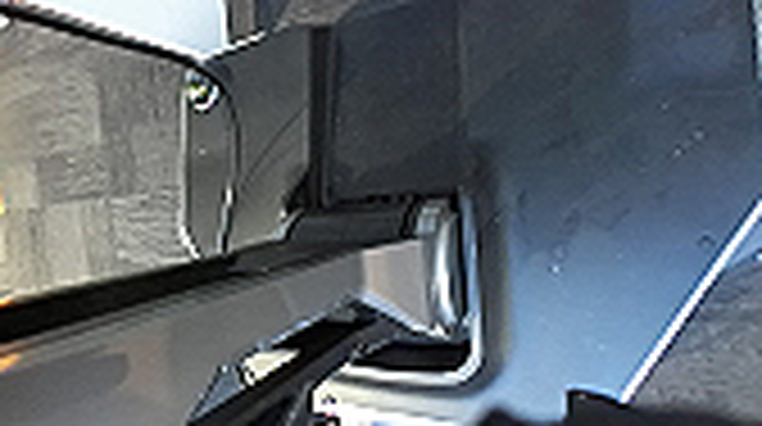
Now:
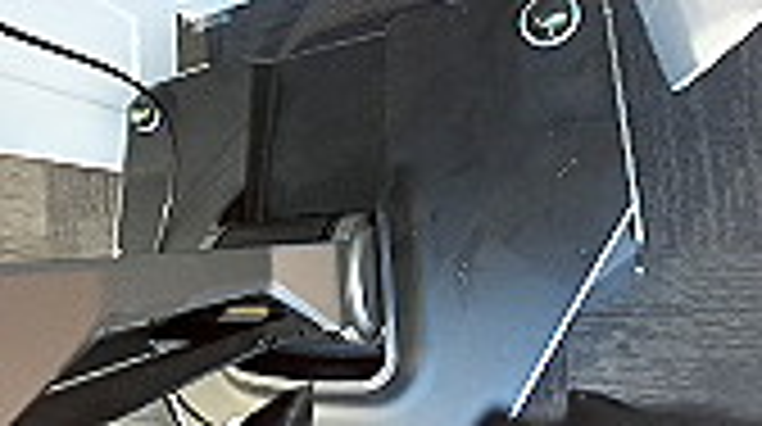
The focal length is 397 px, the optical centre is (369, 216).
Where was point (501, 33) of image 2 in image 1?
out of view
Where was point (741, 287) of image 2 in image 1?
out of view
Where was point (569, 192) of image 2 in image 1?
[689, 172]
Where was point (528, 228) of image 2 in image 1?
[636, 213]
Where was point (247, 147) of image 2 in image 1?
[309, 124]
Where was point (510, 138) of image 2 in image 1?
[615, 108]
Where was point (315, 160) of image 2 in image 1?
[382, 136]
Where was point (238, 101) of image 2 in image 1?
[296, 75]
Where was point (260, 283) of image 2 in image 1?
[356, 293]
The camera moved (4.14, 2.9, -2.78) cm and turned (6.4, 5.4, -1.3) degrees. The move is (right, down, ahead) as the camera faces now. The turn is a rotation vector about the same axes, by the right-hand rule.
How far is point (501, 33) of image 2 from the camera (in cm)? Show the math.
Same point in image 1: out of view, so can't triangulate
Depth by eye ~ 41.5 cm
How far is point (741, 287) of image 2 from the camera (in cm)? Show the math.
Same point in image 1: out of view, so can't triangulate
Depth by eye ~ 55.0 cm
